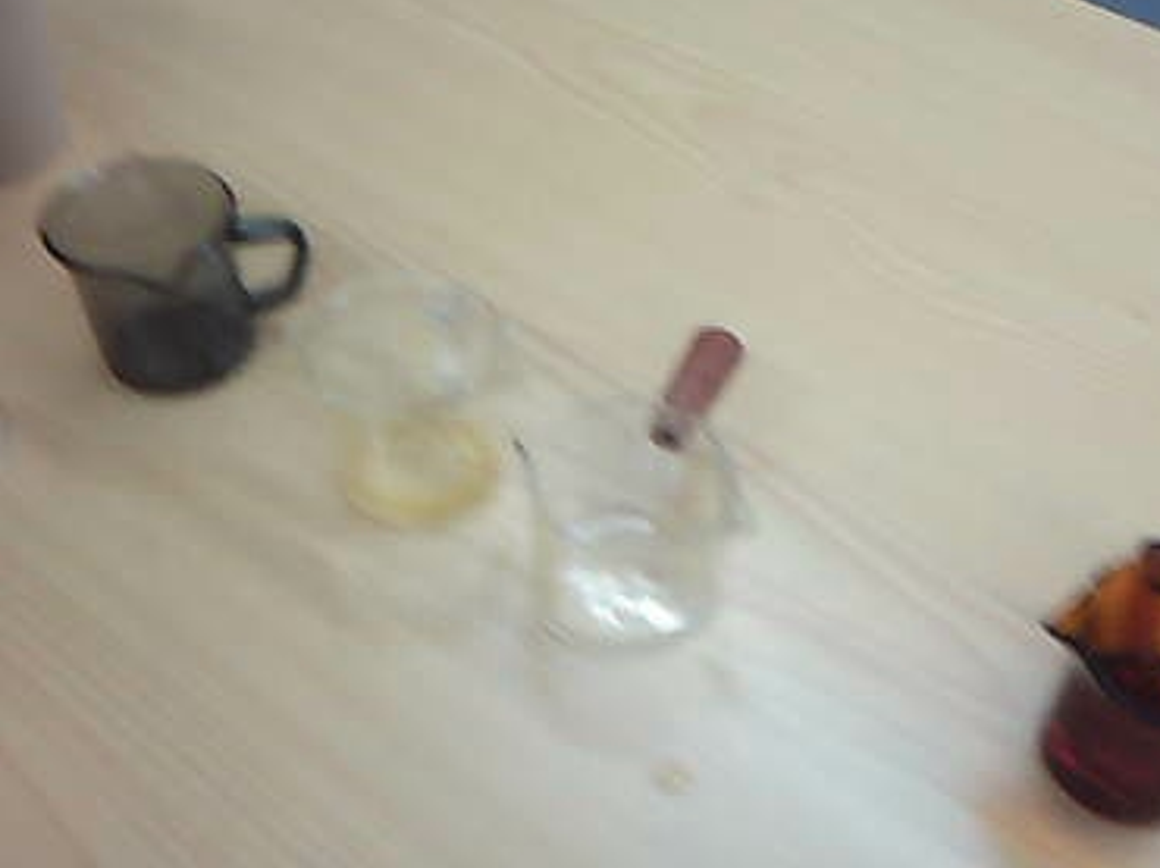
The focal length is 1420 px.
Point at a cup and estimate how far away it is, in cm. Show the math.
Position in the image: (145, 233)
Endpoints: (131, 157), (240, 365)
Size in the image = sqrt((240 - 131)^2 + (365 - 157)^2) = 235 px
Real size ≈ 7.7 cm
Depth = focal length * real size / size in the image = 1420 * 7.7 / 235 = 46.5 cm
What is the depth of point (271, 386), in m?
0.500
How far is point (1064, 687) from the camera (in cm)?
40.7
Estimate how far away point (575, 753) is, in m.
0.415
